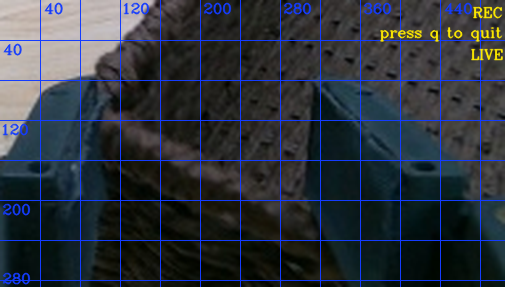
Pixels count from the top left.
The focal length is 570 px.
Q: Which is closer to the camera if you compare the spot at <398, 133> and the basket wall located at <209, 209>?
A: the spot at <398, 133>
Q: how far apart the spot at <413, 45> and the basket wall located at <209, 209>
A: about 22.7cm
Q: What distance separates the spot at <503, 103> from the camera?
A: about 30.1cm
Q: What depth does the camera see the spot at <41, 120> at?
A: about 8.5cm
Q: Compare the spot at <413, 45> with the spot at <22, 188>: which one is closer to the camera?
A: the spot at <22, 188>
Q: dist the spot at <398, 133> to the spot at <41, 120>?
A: about 5.3cm
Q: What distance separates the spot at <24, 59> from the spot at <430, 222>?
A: about 25.0cm
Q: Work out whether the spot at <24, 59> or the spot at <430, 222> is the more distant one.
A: the spot at <24, 59>
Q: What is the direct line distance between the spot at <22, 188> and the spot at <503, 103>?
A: about 27.6cm
